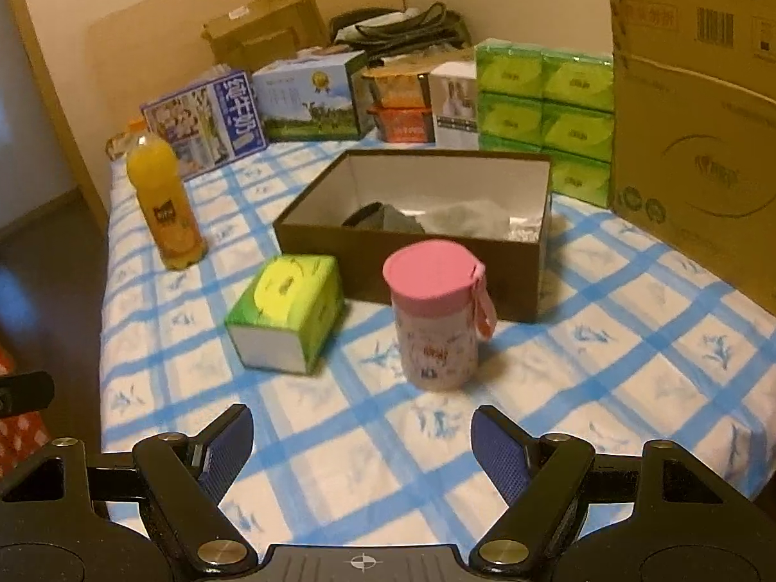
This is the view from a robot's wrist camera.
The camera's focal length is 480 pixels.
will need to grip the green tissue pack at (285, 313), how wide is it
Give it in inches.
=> 5
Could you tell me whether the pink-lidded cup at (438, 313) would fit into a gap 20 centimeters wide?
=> Yes
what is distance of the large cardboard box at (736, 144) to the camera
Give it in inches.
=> 17
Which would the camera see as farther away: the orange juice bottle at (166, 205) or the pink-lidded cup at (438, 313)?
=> orange juice bottle
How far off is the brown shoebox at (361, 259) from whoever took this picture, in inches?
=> 23
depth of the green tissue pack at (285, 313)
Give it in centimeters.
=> 53
